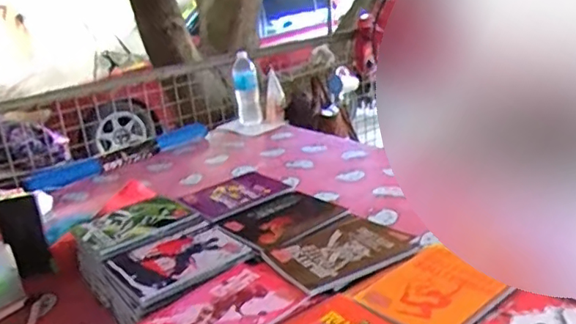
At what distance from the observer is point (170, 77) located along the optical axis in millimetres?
1842

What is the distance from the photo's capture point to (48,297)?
3.275 ft

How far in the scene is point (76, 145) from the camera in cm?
188.3

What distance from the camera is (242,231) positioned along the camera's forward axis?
100.1cm

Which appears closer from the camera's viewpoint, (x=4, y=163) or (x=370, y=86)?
(x=4, y=163)

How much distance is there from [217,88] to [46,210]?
0.99 m

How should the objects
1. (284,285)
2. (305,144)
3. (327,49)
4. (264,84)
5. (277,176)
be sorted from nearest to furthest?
(284,285)
(277,176)
(305,144)
(264,84)
(327,49)

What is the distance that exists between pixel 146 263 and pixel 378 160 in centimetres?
81.5

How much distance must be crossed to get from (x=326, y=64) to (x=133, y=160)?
90.6 cm

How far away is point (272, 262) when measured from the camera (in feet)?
2.90

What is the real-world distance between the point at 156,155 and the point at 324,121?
2.100 feet

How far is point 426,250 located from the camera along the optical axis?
86.8 centimetres

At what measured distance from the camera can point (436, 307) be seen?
0.74 metres

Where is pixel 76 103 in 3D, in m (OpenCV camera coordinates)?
(-0.658, -0.181, 1.756)

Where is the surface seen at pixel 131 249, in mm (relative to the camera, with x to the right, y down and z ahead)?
(-266, 149, 961)

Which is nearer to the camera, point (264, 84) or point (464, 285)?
point (464, 285)

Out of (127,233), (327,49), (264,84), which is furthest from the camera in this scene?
(327,49)

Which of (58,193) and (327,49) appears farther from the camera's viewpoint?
(327,49)

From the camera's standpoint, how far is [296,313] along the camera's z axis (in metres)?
0.75

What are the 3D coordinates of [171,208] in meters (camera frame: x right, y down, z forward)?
(-0.229, 0.092, 1.113)

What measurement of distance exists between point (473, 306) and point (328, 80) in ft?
5.16

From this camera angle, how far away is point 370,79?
2.35 metres

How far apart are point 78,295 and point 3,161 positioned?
2.949ft
